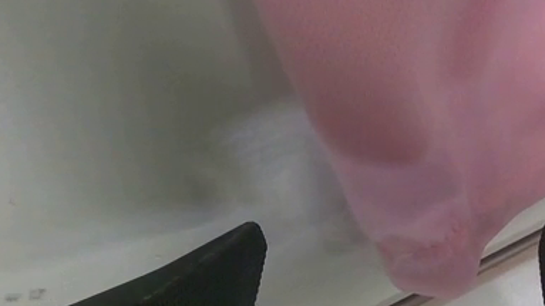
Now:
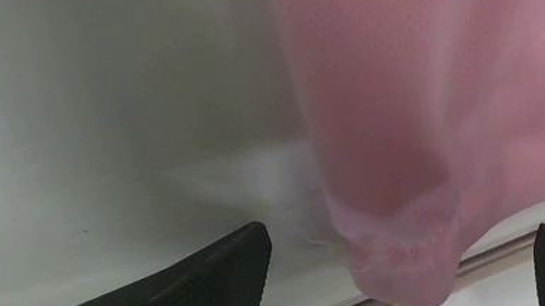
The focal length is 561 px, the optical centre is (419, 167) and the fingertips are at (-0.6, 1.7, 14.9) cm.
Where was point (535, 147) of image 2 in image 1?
[541, 140]
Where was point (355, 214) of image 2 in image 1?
[374, 216]
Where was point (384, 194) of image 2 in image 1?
[399, 197]
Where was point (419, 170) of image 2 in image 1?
[428, 173]
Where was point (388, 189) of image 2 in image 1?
[402, 193]
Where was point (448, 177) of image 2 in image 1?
[456, 175]
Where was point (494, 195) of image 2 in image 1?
[507, 189]
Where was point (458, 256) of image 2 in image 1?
[481, 247]
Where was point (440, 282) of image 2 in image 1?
[463, 273]
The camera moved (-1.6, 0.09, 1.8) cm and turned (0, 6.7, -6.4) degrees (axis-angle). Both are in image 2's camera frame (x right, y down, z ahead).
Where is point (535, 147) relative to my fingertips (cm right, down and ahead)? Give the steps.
Match in image 1: (541, 140)
Lens distortion: small
With the camera's turn undone = (541, 140) rotated by (0, -6.7, 6.4) degrees = (476, 150)
Parallax in x = 476 - 535 = -59 px
Pixels from centre = 476 - 419 = 57 px
Depth = (focal length * move right - pixels from centre * move ahead) / parallax = (561 * (-1.6) - 57 * 1.8) / (-59) = (-897.6 - 102.6) / (-59) = -1000.2 / (-59) = 17.0 cm
Right of the camera = (x - centre x) * depth / focal length = (535 - 419) * 17.0 / 561 = 3.5 cm
Down from the camera = (y - centre y) * depth / focal length = (147 - 167) * 17.0 / 561 = -0.6 cm
Offset = (right, down, depth) - fingertips = (3.5, -0.6, 17.0) - (-0.6, 1.7, 14.9) = (4.1, -2.3, 2.1) cm
Would the fingertips close on that exact spot? no
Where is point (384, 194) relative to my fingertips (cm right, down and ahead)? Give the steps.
Match in image 1: (399, 197)
Lens distortion: small
With the camera's turn undone = (399, 197) rotated by (0, -6.7, 6.4) degrees = (330, 191)
Parallax in x = 330 - 384 = -54 px
Pixels from centre = 330 - 419 = -89 px
Depth = (focal length * move right - pixels from centre * move ahead) / parallax = (561 * (-1.6) - (-89) * 1.8) / (-54) = (-897.6 - (-160.2)) / (-54) = -737.4 / (-54) = 13.7 cm
Right of the camera = (x - centre x) * depth / focal length = (384 - 419) * 13.7 / 561 = -0.9 cm
Down from the camera = (y - centre y) * depth / focal length = (194 - 167) * 13.7 / 561 = 0.7 cm
Offset = (right, down, depth) - fingertips = (-0.9, 0.7, 13.7) - (-0.6, 1.7, 14.9) = (-0.3, -1.0, -1.2) cm
Would the fingertips close on that exact spot? maybe
